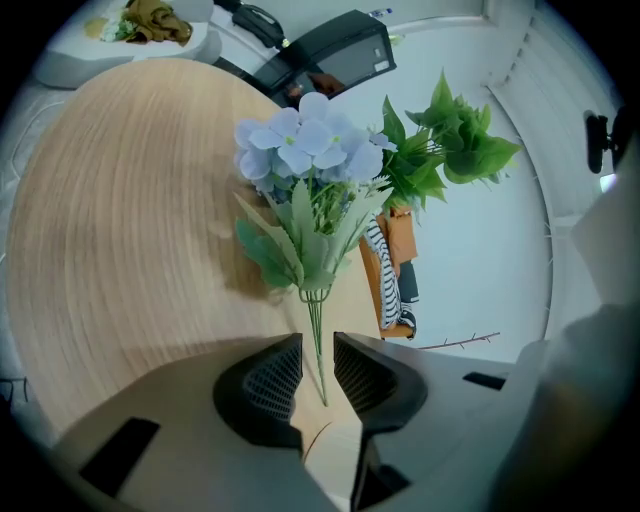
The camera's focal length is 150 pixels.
| sensor-to-pixel (436, 268) distance | 1.549 m. |
| lens-to-stem at pixel (318, 340) distance | 0.136 m. |
| pixel (354, 306) depth | 0.282 m. |
| which nearer pixel (391, 289) or pixel (296, 294) | Pixel (296, 294). |
| more distant of pixel (361, 282) / pixel (275, 273) | Pixel (361, 282). |
| depth reading for pixel (441, 325) | 1.551 m. |
